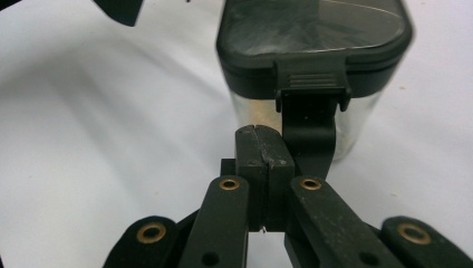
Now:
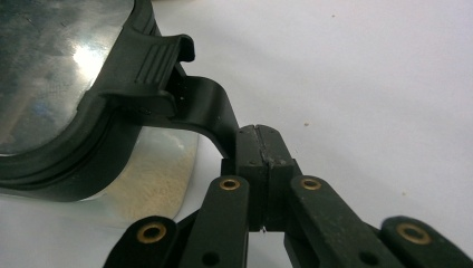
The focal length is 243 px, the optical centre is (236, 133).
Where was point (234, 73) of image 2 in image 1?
hidden
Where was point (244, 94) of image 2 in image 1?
hidden
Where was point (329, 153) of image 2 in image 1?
[426, 110]
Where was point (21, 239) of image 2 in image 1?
[166, 157]
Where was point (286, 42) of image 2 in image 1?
hidden
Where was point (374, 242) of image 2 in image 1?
on the gripper
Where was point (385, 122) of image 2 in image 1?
out of view
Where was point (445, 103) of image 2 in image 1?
out of view
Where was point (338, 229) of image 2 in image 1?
on the gripper
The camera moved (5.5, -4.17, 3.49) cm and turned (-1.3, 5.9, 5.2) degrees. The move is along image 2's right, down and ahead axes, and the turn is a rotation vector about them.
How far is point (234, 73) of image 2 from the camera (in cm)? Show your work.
Same point in image 1: hidden, so can't triangulate
Depth: about 17.9 cm
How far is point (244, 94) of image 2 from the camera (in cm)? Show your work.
Same point in image 1: hidden, so can't triangulate
Depth: about 16.8 cm
